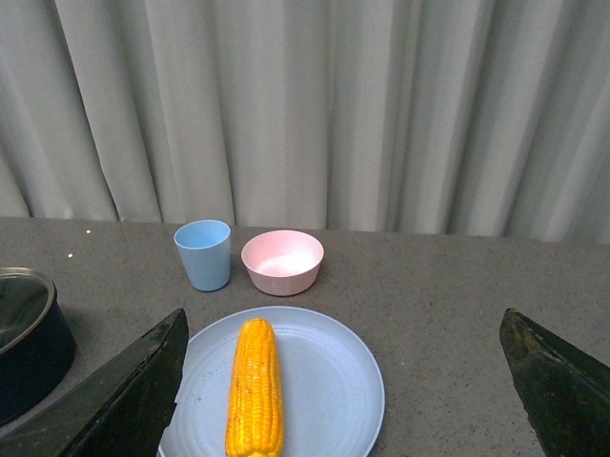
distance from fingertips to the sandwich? no sandwich in view
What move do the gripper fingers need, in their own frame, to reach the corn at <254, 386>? left 0.055 metres, down 0.228 metres, forward 0.156 metres
